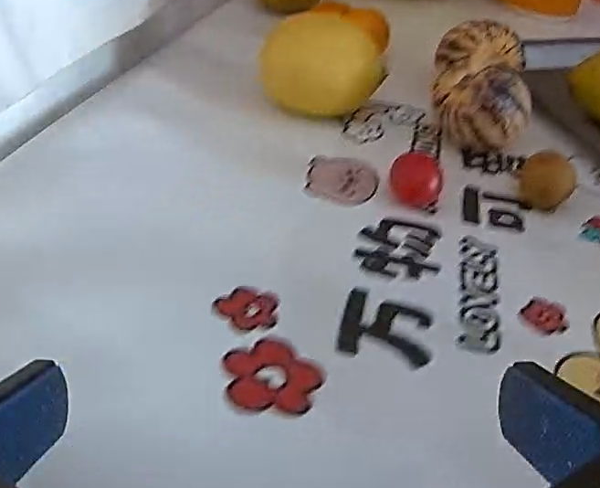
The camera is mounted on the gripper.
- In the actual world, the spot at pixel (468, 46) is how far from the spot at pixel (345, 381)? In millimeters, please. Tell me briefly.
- 226 mm
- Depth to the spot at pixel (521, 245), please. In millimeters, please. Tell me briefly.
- About 271 mm.
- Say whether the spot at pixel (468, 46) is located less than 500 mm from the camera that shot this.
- yes
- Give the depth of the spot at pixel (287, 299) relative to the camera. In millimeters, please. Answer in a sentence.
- It's 231 mm away.
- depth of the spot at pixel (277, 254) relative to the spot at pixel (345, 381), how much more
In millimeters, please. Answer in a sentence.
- My estimate is 47 mm.
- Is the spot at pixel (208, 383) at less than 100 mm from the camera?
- no
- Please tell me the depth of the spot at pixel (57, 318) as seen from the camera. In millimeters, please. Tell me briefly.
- Around 194 mm.
